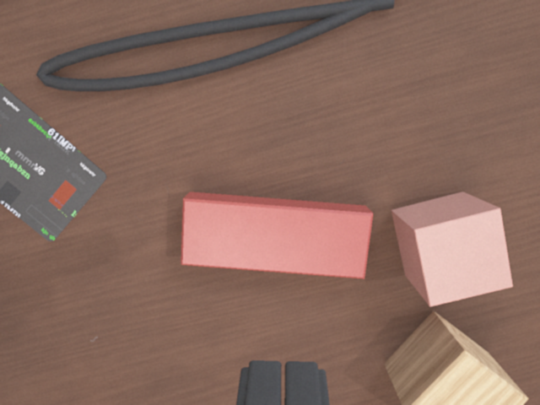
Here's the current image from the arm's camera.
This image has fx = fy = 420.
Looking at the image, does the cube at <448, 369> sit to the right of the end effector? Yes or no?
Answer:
Yes
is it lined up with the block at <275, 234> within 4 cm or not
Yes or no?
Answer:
Yes
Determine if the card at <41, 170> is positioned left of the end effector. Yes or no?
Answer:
Yes
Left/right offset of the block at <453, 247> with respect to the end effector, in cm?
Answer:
8.1 cm right
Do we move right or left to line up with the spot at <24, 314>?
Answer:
Left
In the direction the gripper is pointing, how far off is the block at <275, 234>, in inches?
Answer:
Roughly 4.8 in
